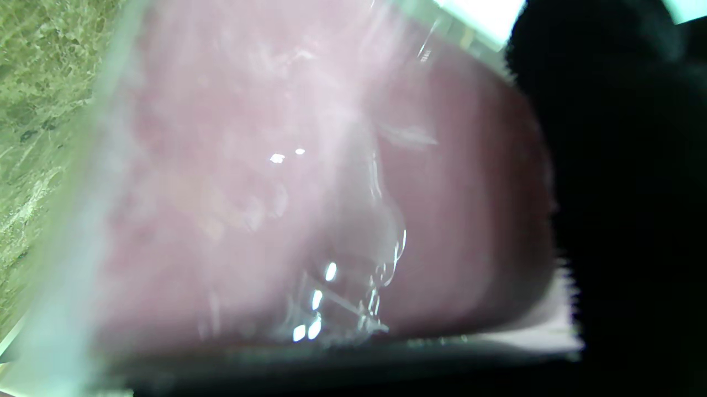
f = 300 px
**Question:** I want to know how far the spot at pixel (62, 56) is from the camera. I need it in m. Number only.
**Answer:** 0.206

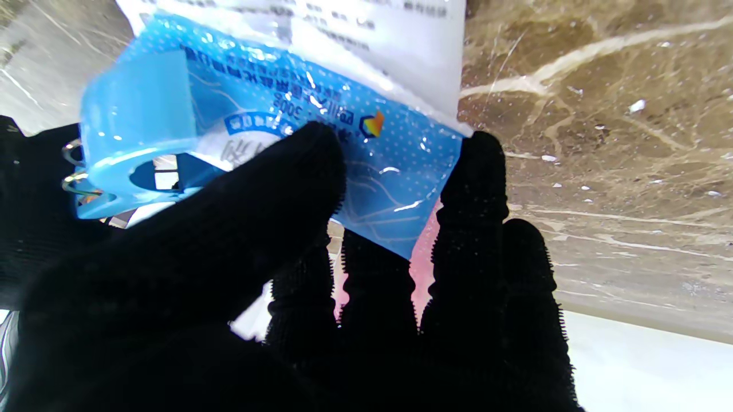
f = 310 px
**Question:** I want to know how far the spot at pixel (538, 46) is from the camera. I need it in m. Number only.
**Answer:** 0.096

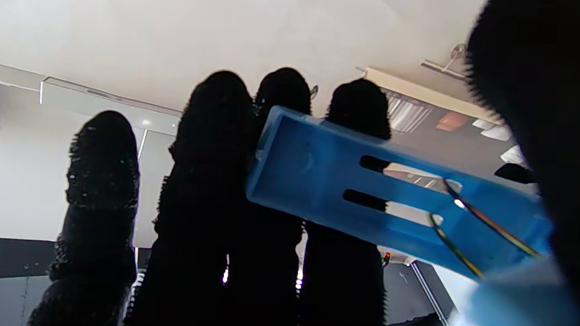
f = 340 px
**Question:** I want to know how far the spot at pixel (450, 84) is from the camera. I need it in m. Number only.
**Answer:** 0.757

